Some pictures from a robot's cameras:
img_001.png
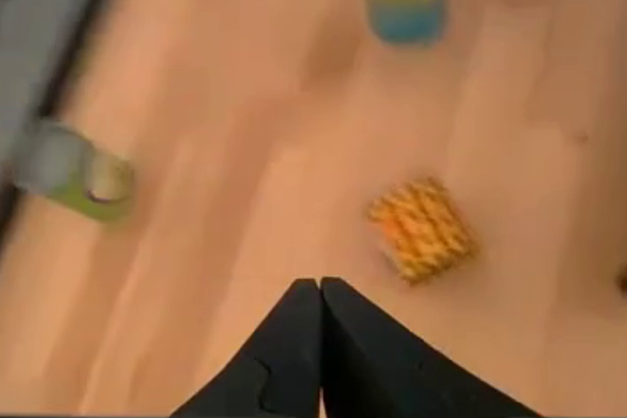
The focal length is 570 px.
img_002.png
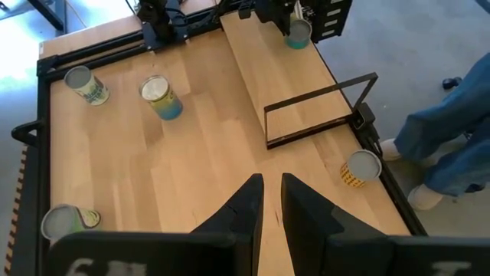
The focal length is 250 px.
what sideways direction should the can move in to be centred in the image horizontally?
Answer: right
